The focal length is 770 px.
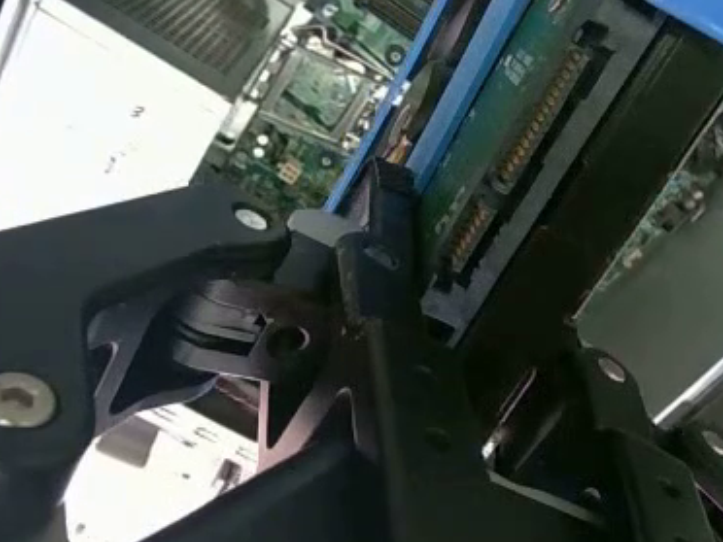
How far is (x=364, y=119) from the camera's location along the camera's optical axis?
0.438 m

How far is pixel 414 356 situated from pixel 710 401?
0.941 feet

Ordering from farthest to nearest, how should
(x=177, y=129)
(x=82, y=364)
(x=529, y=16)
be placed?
(x=177, y=129)
(x=529, y=16)
(x=82, y=364)

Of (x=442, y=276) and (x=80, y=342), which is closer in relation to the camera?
(x=80, y=342)

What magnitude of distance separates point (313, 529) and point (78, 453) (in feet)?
0.074

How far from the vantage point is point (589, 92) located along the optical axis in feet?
0.356

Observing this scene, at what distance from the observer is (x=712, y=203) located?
1.422 feet

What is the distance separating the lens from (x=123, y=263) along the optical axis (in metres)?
0.092

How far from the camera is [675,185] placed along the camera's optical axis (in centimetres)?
44.8

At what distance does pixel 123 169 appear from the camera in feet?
1.039

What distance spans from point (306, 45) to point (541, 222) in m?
0.322

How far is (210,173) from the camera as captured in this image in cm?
47.7

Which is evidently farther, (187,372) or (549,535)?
(187,372)

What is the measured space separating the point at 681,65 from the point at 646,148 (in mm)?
12

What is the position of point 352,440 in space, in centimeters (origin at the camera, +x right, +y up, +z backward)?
(-0.1, -1.9, -8.5)

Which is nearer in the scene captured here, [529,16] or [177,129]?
[529,16]

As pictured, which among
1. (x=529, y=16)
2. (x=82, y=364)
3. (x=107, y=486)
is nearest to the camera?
(x=82, y=364)

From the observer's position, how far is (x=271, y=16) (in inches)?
15.58

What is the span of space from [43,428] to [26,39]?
26.2cm

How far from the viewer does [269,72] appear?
406mm

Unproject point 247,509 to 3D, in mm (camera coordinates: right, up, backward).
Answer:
(-11, -22, -72)

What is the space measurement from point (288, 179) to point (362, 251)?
34.4 cm

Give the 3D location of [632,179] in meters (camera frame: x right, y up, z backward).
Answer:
(0.039, 0.013, -0.110)
